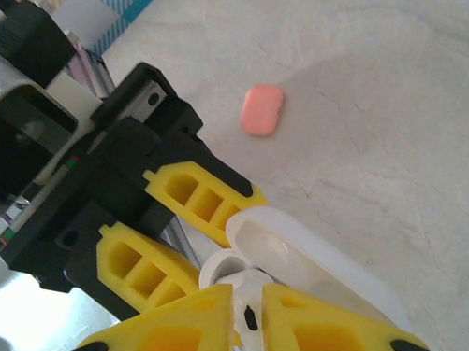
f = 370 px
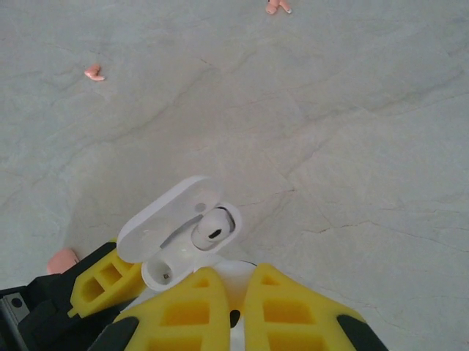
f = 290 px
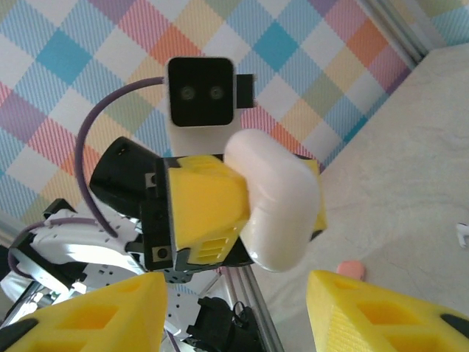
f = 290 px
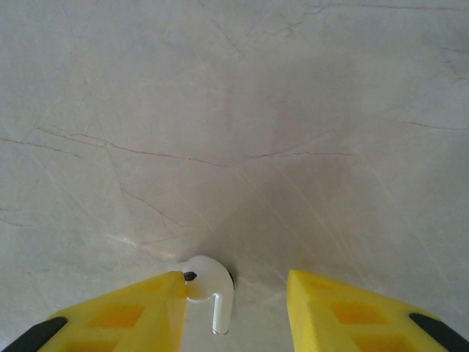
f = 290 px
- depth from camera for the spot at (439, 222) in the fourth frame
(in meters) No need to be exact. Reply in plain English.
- The spot at (439, 222) in the fourth frame sits about 0.08m away.
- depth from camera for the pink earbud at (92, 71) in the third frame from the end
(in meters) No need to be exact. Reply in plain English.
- 0.42m from the camera.
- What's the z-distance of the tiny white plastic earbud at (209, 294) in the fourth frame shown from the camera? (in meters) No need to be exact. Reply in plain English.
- 0.10m.
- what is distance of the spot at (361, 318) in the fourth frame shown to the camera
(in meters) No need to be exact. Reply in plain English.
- Roughly 0.07m from the viewpoint.
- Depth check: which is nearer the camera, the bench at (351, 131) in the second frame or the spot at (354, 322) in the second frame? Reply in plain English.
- The spot at (354, 322) in the second frame is closer.
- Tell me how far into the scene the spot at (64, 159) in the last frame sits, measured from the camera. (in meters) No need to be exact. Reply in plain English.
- About 0.11m.
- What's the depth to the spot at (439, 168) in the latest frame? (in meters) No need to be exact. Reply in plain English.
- 0.08m, roughly.
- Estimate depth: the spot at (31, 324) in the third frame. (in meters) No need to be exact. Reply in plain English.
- That's 0.06m.
